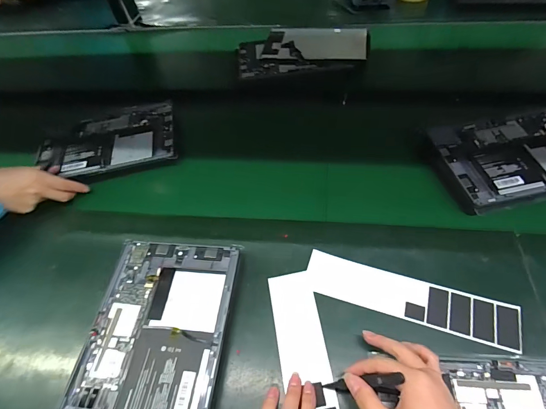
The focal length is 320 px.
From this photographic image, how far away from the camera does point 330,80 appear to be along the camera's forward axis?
672 mm

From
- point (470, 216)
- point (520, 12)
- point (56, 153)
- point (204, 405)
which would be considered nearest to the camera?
point (204, 405)

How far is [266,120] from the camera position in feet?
2.15

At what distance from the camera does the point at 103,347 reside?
392 mm

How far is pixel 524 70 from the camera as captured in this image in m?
0.81

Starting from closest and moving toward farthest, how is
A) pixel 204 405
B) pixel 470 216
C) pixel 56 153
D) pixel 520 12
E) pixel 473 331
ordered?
pixel 204 405 < pixel 473 331 < pixel 470 216 < pixel 56 153 < pixel 520 12

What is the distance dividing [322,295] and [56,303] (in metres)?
0.37

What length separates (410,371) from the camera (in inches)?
11.17

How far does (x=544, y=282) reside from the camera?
403mm

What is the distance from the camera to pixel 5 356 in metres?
0.42

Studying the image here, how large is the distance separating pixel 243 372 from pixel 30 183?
43.4 cm

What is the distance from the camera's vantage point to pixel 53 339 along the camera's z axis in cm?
43.0

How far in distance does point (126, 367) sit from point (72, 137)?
0.46 m

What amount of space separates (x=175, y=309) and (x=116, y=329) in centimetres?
7.4

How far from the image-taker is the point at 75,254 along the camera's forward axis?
0.50m

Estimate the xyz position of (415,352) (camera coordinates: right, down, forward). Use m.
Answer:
(0.154, 0.160, 0.334)

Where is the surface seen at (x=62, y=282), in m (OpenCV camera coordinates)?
(-0.306, 0.114, 0.473)

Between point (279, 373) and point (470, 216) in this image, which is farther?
point (470, 216)

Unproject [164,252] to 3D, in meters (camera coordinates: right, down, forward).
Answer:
(-0.154, 0.070, 0.459)

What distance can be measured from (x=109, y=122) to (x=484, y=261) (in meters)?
0.70

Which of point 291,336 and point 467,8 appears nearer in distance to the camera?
point 291,336

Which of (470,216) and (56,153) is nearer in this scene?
(470,216)
